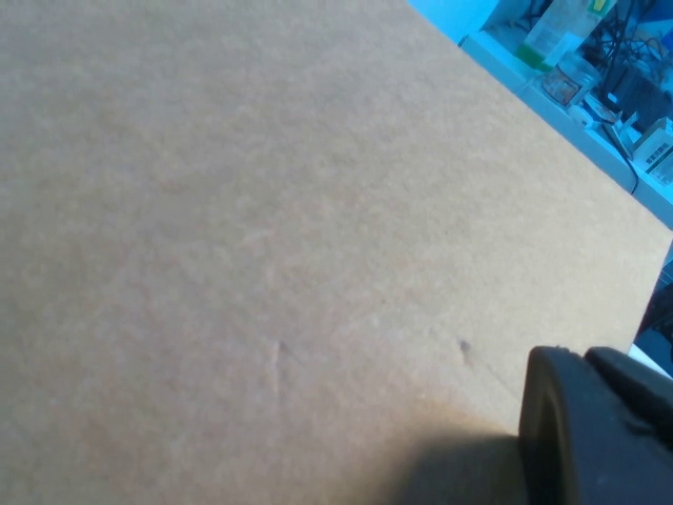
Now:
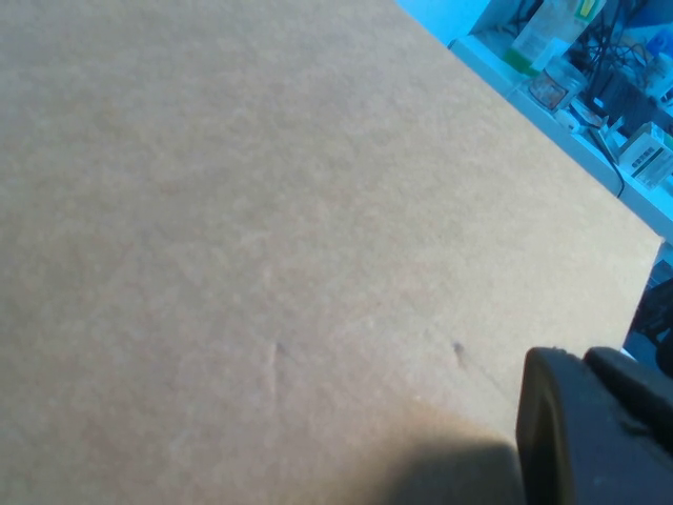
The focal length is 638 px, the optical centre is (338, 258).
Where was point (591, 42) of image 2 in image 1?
[605, 37]
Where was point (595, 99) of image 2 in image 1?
[609, 94]
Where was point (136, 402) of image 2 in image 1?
[137, 401]
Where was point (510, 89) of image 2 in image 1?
[522, 85]
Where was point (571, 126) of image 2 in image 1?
[585, 122]
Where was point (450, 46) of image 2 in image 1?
[461, 43]
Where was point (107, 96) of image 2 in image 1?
[110, 95]
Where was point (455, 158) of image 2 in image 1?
[462, 154]
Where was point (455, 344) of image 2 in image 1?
[461, 342]
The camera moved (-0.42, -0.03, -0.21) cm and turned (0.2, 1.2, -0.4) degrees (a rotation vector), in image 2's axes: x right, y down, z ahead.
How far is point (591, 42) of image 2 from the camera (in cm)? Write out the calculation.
In image 1: (605, 37)
Lens distortion: small
Corrected for the turn = (605, 37) rotated by (-0.2, -1.2, 0.4) degrees = (591, 43)
Disparity in y = 43 - 42 = 1 px, too small to triangulate
Depth by eye ≈ 191.4 cm
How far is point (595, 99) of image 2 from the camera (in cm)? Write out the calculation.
In image 1: (609, 94)
Lens distortion: small
Corrected for the turn = (609, 94) rotated by (-0.2, -1.2, 0.4) degrees = (594, 100)
Disparity in x = 594 - 595 = -1 px, too small to triangulate
Depth by eye ≈ 154.5 cm
